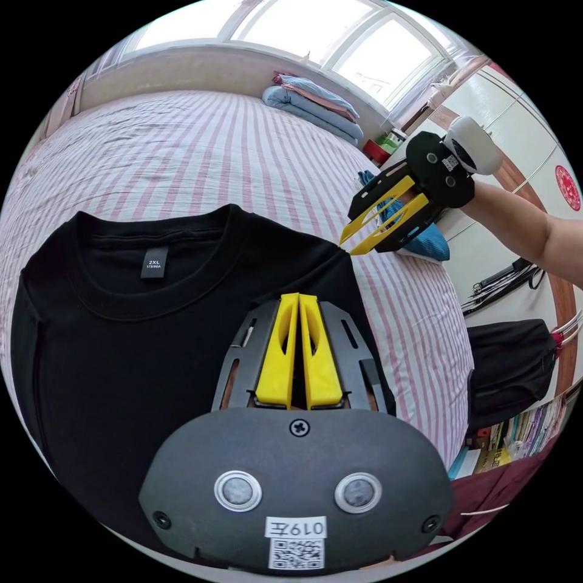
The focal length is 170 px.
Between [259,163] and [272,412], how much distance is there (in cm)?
43.2

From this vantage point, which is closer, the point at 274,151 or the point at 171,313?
the point at 171,313

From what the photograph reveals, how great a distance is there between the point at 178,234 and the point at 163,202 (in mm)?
81

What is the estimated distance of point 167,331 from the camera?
13.7 centimetres

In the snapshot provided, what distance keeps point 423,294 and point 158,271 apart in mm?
559

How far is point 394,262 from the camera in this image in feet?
1.260

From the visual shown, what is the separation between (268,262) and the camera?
0.213 m

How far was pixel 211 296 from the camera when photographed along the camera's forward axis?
0.168 m

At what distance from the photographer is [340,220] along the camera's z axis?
345 millimetres

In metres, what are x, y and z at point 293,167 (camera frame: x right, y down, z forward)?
(-0.001, -0.323, 0.361)

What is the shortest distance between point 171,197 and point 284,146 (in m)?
0.408

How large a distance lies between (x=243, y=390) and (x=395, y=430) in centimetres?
6.0

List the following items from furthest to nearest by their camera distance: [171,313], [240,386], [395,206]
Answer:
[395,206], [171,313], [240,386]

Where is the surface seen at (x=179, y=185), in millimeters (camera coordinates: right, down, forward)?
(-186, -179, 205)

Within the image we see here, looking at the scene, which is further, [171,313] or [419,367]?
[419,367]

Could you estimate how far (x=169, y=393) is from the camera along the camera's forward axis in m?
0.118

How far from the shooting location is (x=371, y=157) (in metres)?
1.604

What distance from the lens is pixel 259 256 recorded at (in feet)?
0.679

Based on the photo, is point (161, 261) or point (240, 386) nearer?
point (240, 386)

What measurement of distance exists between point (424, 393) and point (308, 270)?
1.138 feet

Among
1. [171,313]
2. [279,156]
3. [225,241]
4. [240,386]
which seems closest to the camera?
[240,386]

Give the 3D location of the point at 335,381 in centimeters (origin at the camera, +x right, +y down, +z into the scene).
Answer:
(1.8, 3.7, 6.7)

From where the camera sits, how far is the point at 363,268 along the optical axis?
1.012 ft
